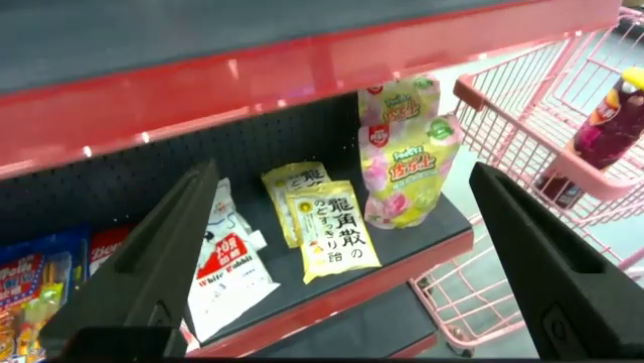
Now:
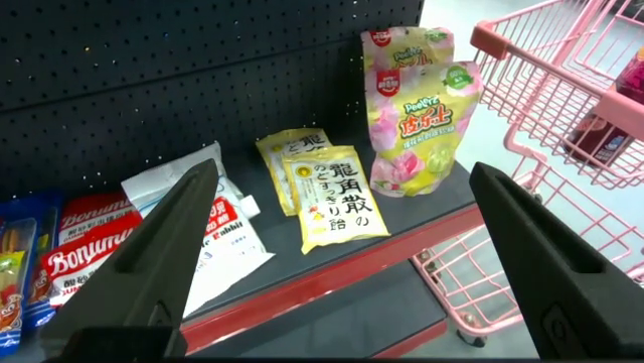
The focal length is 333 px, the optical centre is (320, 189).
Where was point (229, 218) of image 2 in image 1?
[240, 252]
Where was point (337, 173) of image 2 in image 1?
[335, 208]
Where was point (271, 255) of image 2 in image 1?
[277, 285]
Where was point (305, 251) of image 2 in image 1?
[306, 281]
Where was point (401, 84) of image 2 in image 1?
[390, 136]
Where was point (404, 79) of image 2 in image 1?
[392, 131]
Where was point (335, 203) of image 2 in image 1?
[333, 237]
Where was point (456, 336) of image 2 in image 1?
[446, 347]
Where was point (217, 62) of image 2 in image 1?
hidden
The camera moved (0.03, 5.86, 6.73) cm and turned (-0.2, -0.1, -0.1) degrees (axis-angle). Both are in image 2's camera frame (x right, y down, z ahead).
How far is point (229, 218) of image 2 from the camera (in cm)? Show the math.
In image 1: (240, 252)
Lens distortion: small
With the camera's turn undone = (240, 252) rotated by (0.2, 0.1, 0.1) degrees = (241, 251)
Disparity in y = 251 - 218 = 33 px
Pixels from centre = 251 - 189 = 62 px
Depth = (focal length * move down - pixels from centre * move ahead) / disparity = (333 * 5.86 - 62 * 6.73) / 33 = (1951.38 - 417.26) / 33 = 1534.12 / 33 = 46.5 cm
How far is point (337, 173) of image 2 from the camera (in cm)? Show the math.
In image 1: (335, 208)
Lens distortion: small
With the camera's turn undone = (335, 208) rotated by (0.2, 0.1, 0.1) degrees = (336, 207)
Disparity in y = 207 - 173 = 34 px
Pixels from centre = 207 - 189 = 18 px
Depth = (focal length * move down - pixels from centre * move ahead) / disparity = (333 * 5.86 - 18 * 6.73) / 34 = (1951.38 - 121.14) / 34 = 1830.24 / 34 = 53.8 cm
